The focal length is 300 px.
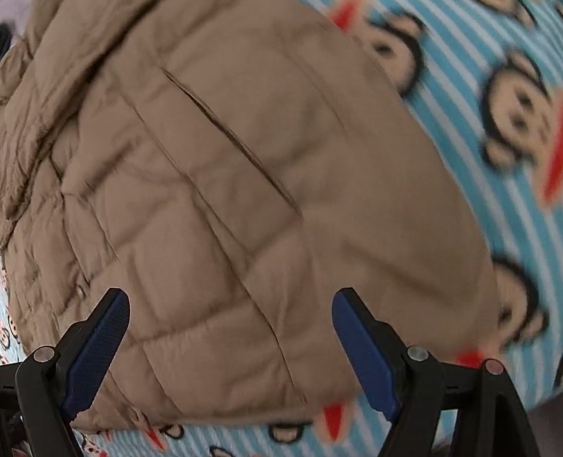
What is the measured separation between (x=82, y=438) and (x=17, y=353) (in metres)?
0.264

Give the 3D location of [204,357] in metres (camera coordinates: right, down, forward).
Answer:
(-0.043, 0.077, 0.164)

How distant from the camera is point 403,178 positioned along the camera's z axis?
0.401 feet

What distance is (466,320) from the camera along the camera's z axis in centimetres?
11.4

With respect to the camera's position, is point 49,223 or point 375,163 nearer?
point 375,163

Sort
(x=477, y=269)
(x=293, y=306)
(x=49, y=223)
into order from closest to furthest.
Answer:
(x=477, y=269) < (x=293, y=306) < (x=49, y=223)

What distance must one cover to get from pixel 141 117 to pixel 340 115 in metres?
0.132

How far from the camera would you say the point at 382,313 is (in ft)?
0.417

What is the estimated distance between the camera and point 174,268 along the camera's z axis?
16.7cm

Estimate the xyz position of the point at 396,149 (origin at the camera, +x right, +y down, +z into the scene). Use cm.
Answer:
(5.1, -3.3, 12.3)

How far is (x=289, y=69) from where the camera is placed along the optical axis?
13.7 centimetres

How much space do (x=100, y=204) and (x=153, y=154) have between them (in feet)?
0.218

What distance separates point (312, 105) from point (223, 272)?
95 millimetres

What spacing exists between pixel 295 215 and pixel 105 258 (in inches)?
5.86

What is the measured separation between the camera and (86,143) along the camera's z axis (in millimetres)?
206

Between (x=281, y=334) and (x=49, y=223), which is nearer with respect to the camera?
(x=281, y=334)

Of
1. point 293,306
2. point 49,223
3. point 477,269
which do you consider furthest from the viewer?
point 49,223

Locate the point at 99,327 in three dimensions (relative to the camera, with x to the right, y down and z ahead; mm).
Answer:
(-52, 30, 74)

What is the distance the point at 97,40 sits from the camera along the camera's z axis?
0.177m

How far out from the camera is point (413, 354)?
0.075 m

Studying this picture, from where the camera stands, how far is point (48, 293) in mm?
236

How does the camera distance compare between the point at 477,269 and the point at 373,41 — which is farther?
the point at 373,41

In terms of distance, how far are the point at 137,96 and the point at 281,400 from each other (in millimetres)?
220
